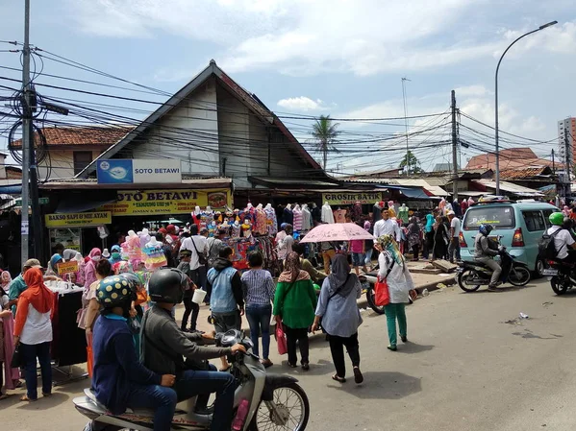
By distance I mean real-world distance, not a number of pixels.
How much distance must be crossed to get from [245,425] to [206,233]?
8186 millimetres

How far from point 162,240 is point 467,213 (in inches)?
305

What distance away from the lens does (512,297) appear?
32.9ft

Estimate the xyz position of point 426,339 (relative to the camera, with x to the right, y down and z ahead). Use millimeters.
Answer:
(2084, 1866, 7299)

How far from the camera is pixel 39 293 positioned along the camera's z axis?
5816mm

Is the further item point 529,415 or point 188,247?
point 188,247

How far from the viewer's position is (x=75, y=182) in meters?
15.8

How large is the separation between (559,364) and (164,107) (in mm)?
18202

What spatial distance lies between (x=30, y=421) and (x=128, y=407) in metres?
2.50

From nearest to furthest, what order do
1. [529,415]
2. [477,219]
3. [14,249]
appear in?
[529,415]
[477,219]
[14,249]

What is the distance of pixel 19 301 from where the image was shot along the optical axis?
5742 millimetres

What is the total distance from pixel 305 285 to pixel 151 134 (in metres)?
16.4

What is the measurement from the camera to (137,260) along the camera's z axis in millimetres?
8636

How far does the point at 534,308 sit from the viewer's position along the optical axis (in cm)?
886

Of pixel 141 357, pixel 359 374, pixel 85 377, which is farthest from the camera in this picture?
pixel 85 377

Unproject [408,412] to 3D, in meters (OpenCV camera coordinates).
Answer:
(1.16, 1.90, 4.68)

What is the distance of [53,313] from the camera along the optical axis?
6468mm

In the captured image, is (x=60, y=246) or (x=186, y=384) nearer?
(x=186, y=384)

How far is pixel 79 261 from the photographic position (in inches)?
343

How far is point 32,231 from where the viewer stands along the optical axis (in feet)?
42.7

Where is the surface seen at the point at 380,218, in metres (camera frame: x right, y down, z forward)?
(3.50, 0.11, 18.37)

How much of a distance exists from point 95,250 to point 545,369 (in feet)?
22.3

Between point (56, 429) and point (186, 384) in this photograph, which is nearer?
point (186, 384)
